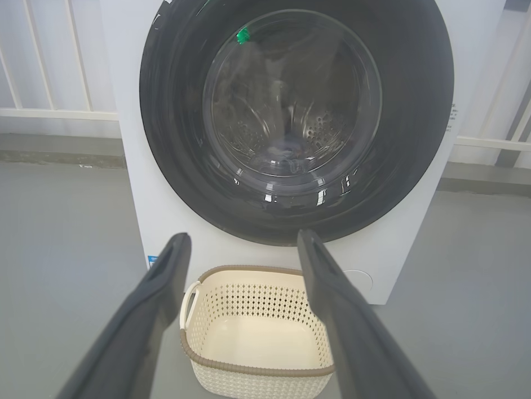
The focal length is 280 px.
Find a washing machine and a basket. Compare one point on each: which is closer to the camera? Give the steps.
Washing machine: pixel (293, 93), depth ≈ 45.7 cm
Basket: pixel (255, 346), depth ≈ 54.5 cm
Depths: 45.7 < 54.5
Answer: washing machine
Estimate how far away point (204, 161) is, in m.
0.467
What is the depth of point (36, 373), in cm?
47.2
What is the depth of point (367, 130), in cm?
44.9
